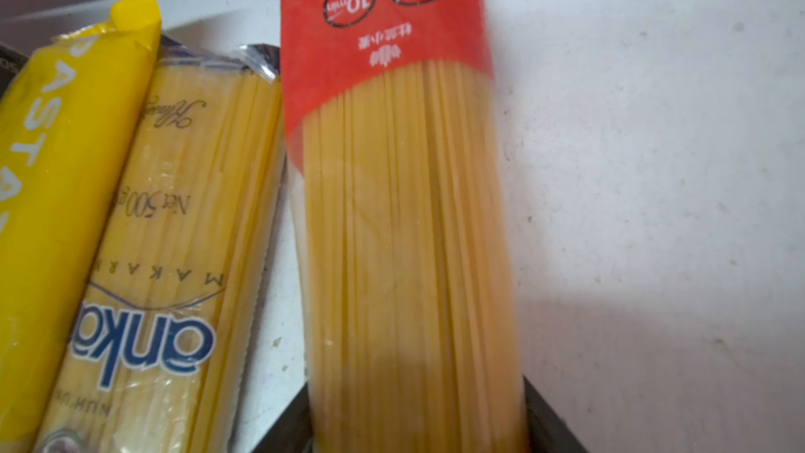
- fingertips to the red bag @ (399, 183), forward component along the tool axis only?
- 0.016 metres
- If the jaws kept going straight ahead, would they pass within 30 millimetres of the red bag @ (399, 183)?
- no
